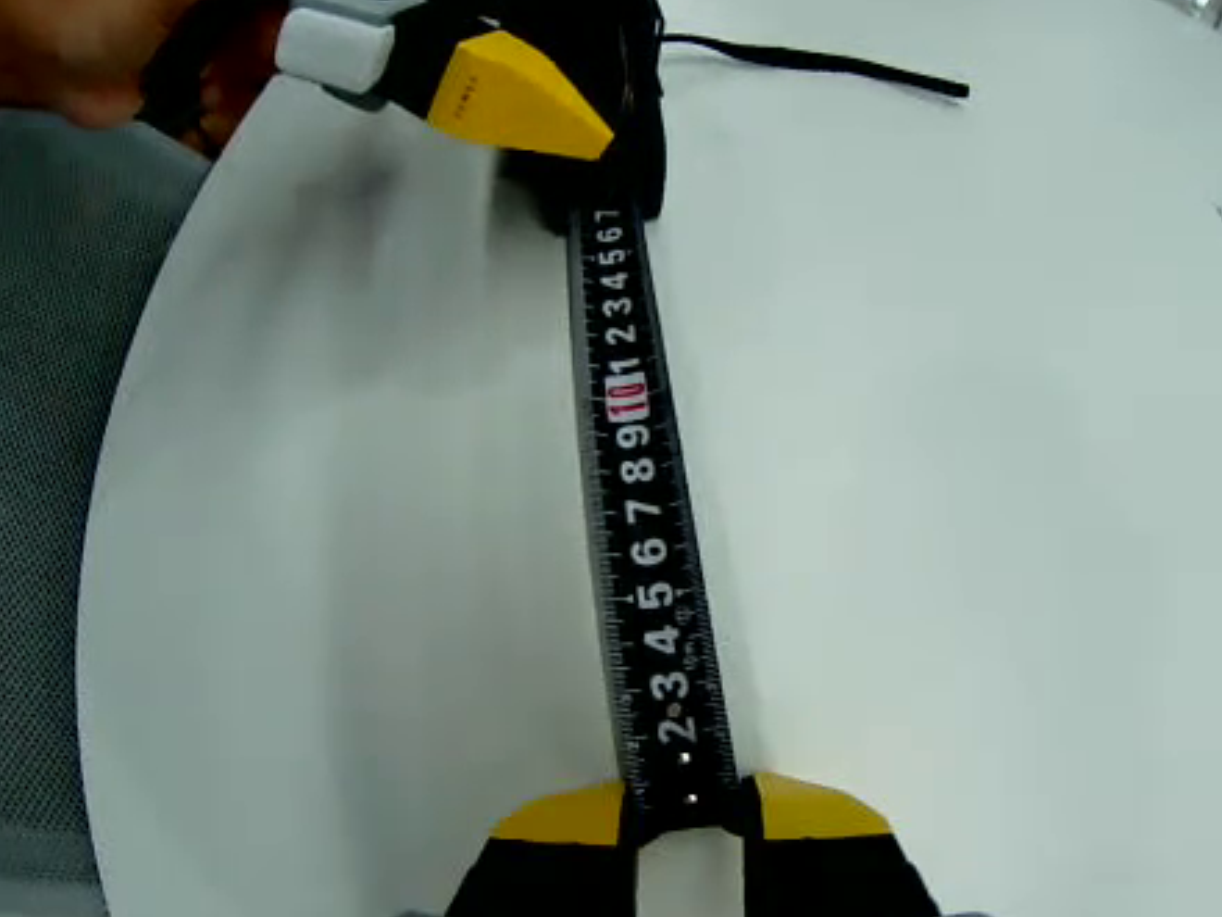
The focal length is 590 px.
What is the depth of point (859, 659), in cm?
13.2
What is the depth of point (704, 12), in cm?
23.6
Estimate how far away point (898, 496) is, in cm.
14.4
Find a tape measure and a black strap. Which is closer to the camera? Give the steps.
Tape measure: at (662, 662), depth ~ 11.3 cm
Black strap: at (759, 54), depth ~ 20.7 cm
Depths: 11.3 < 20.7
Closer to the camera: tape measure
